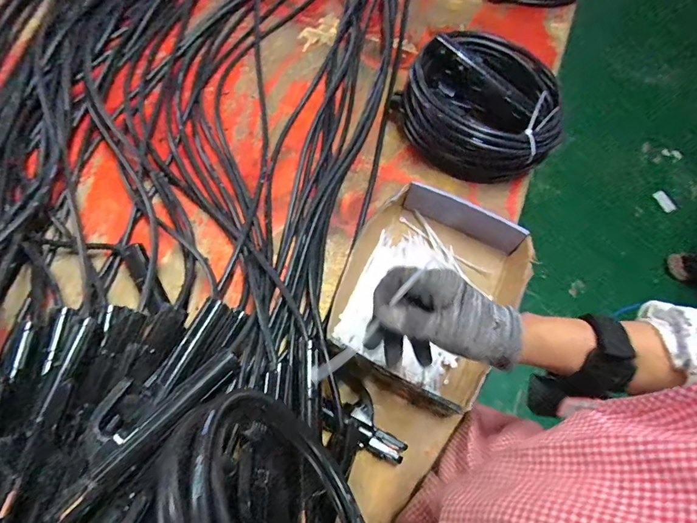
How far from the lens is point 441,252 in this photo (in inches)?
22.38

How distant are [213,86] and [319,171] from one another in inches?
9.01

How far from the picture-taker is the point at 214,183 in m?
0.597

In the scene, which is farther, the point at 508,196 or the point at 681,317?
the point at 508,196

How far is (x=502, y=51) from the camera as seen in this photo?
62.8 centimetres

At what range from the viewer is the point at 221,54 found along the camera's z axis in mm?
679

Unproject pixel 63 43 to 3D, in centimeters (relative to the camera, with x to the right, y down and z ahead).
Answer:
(-43.8, -33.5, 64.0)

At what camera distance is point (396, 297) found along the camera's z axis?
33.3cm

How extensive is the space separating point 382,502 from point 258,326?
0.777ft

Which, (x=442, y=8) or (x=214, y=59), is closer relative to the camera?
(x=214, y=59)

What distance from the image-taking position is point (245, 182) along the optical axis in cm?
59.9

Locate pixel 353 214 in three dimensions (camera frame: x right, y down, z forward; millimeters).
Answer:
(7, -67, 591)

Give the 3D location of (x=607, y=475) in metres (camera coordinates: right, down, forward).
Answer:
(0.136, 0.113, 0.218)

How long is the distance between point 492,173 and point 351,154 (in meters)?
0.205

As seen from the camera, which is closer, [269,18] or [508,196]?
[508,196]

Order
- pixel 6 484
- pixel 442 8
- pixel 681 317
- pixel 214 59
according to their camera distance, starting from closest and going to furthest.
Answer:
pixel 681 317, pixel 6 484, pixel 214 59, pixel 442 8

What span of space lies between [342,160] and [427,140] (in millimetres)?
128

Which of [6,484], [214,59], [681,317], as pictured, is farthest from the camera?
[214,59]

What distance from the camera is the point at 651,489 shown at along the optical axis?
0.651 feet

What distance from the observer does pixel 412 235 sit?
0.575m

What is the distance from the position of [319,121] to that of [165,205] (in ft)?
0.850

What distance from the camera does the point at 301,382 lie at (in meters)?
0.443

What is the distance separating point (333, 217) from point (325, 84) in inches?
9.22
